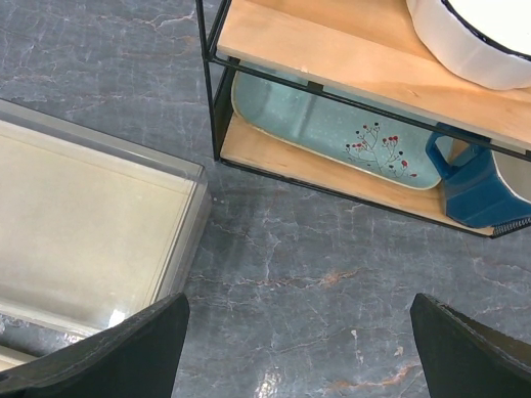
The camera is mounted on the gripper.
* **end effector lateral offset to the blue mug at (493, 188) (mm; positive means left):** -148
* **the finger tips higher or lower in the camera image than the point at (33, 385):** higher
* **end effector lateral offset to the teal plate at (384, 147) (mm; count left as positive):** -83
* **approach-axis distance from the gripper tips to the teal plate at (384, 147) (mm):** 251
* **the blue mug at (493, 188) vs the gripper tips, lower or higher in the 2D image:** higher
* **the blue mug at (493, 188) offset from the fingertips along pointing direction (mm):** 149
